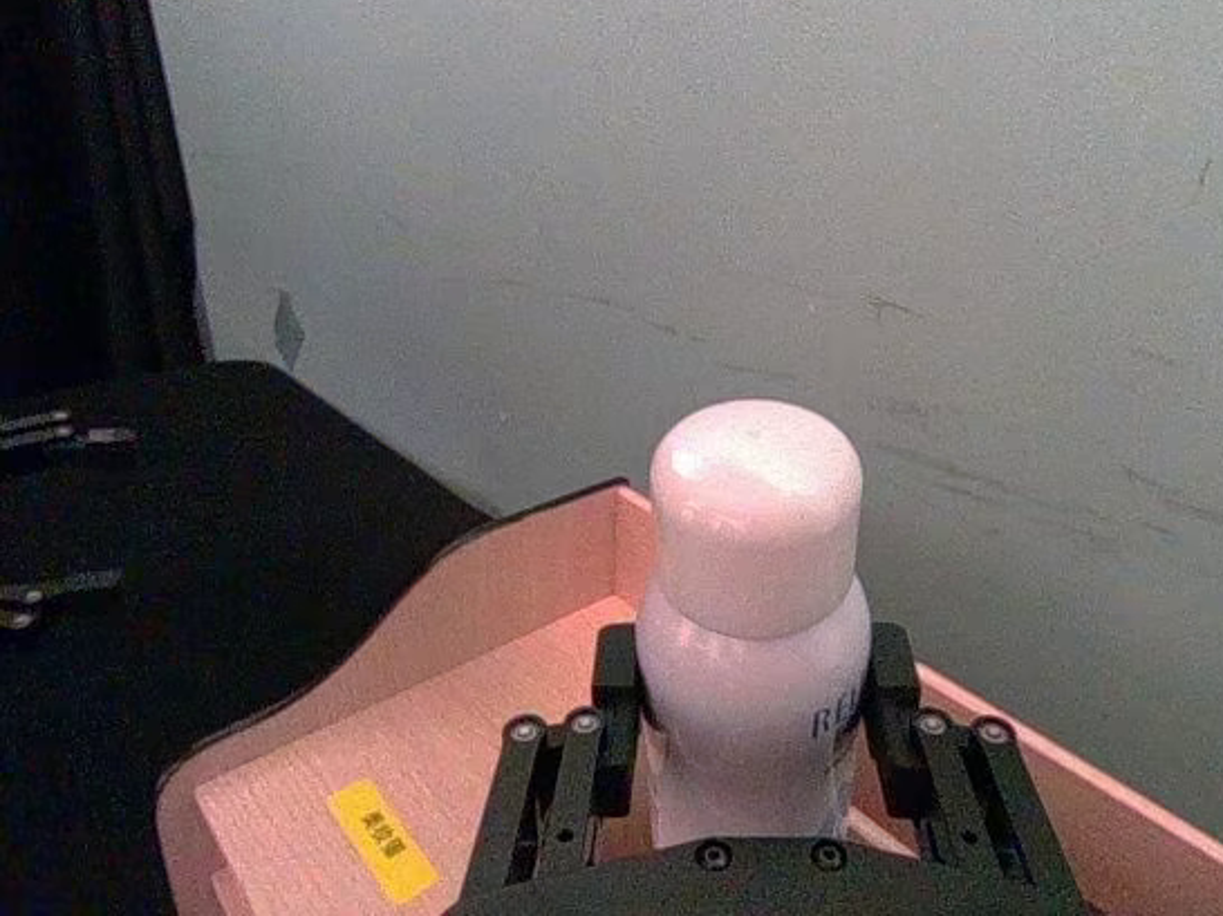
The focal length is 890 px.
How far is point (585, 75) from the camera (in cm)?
44.1
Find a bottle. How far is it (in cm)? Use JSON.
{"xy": [753, 619], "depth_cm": 13.1}
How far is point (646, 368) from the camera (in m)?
0.47
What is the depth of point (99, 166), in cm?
83.5
